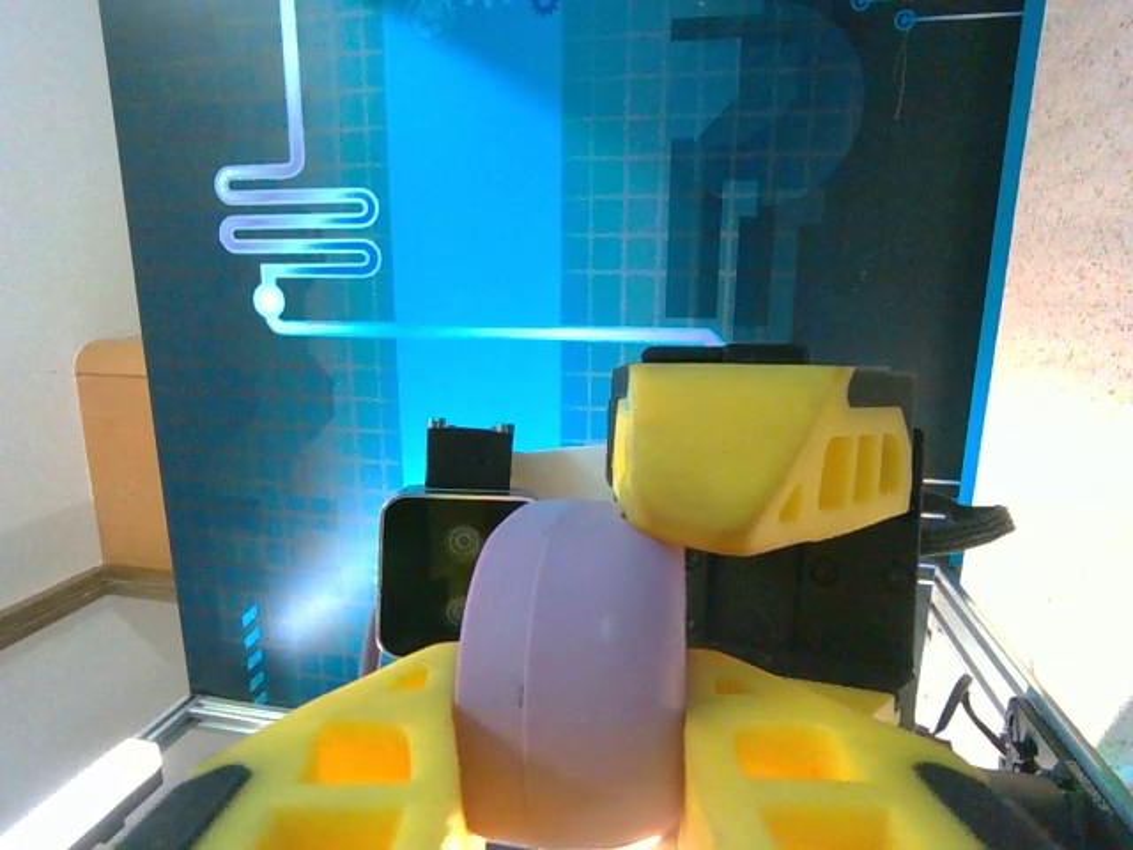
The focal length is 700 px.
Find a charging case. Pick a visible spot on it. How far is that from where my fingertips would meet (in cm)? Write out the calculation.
Where the fingertips would meet: at (579, 689), depth ≈ 9.3 cm
Charging case: at (567, 673), depth ≈ 7.5 cm
Forward = object depth − fingertip depth = 7.5 − 9.3 = -1.8 cm
Right of the fingertips ≈ -0.2 cm
Down from the fingertips ≈ -0.8 cm
Distance = √(forward² + right² + down²) = √((-1.8)² + (-0.2)² + (-0.8)²) = 2.0 cm
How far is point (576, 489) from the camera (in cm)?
18.4
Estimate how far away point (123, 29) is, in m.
0.773
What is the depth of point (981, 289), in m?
0.656
